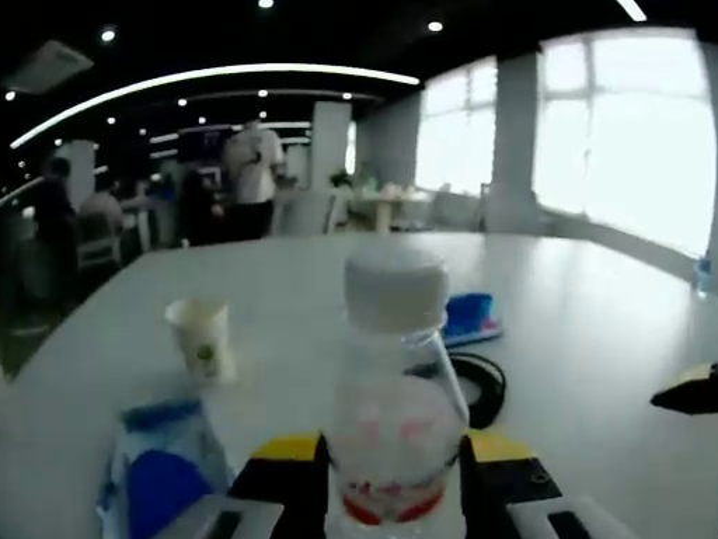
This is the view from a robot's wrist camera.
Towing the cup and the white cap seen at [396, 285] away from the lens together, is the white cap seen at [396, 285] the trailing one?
yes
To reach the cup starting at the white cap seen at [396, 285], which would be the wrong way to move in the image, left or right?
right
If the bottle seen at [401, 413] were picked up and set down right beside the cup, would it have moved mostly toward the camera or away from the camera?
away from the camera
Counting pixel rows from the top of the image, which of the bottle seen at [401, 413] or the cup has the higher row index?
the bottle
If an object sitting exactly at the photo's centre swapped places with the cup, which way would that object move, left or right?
left
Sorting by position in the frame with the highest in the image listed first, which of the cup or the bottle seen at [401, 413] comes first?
the cup
